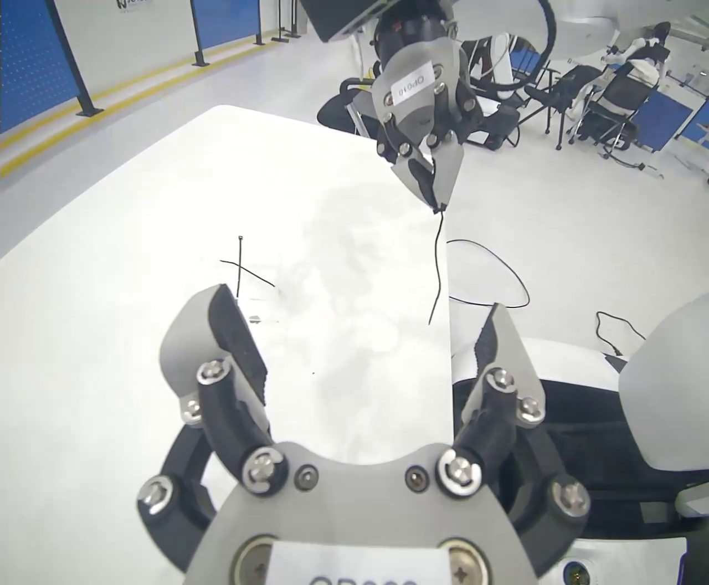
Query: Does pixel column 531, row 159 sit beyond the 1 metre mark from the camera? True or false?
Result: True
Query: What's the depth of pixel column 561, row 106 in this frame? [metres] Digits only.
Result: 2.494
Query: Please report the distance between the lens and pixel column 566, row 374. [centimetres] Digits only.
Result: 61.7
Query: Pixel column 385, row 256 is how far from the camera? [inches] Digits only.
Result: 16.2
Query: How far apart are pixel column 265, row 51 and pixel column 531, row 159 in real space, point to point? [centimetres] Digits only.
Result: 336.3
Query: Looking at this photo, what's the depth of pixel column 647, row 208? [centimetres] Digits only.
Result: 217.2
